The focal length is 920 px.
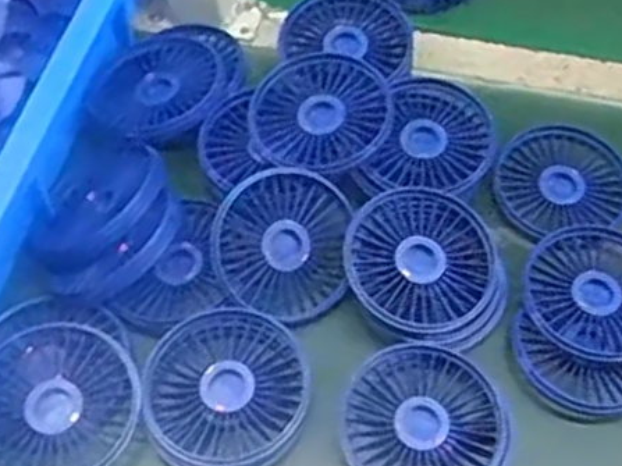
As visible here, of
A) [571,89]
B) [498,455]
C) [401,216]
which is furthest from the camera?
[571,89]

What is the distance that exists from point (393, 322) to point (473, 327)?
4.9cm

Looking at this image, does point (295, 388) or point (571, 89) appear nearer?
point (295, 388)

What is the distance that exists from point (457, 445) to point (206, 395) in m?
0.138

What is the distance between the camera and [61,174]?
0.542m

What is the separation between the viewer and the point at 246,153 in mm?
562

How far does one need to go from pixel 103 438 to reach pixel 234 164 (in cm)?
17.4

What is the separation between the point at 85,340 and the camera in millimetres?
514

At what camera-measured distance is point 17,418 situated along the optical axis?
1.626ft

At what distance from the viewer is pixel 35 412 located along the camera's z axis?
49.8cm

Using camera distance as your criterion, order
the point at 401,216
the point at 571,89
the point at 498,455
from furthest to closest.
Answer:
1. the point at 571,89
2. the point at 401,216
3. the point at 498,455

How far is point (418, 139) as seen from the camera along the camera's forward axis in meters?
0.576

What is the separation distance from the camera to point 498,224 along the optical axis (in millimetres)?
570

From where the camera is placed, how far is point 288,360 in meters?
0.516

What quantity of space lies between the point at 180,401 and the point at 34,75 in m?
0.222

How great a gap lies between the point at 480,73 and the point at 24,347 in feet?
1.141

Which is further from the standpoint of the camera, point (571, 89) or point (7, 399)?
point (571, 89)

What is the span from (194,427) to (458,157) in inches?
8.97

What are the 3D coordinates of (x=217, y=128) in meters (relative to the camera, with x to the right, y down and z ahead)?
(-0.058, -0.065, 0.576)

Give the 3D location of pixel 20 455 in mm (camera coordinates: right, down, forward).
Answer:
(-150, 115, 489)

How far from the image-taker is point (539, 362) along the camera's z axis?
51.2 centimetres

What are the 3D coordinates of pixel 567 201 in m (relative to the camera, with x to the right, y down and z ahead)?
(0.164, -0.021, 0.579)

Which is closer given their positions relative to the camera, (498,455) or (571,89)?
(498,455)
